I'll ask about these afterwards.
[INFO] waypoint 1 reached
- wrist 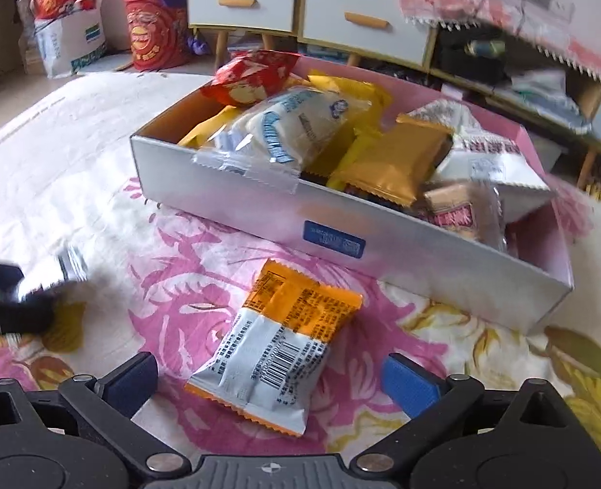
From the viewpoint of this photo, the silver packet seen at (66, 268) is 153 mm away.
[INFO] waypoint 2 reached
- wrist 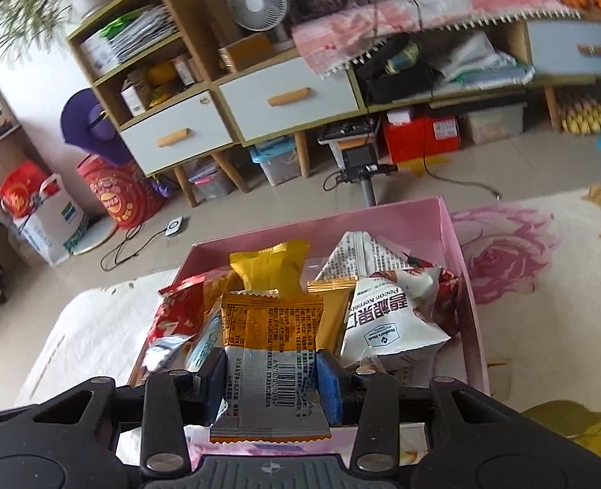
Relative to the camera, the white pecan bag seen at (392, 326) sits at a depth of 189 mm.
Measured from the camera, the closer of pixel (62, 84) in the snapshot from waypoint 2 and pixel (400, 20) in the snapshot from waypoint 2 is pixel (400, 20) in the snapshot from waypoint 2.
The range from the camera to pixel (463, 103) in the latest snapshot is 917 mm.
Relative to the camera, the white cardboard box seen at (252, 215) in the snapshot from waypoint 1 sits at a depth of 190 mm.
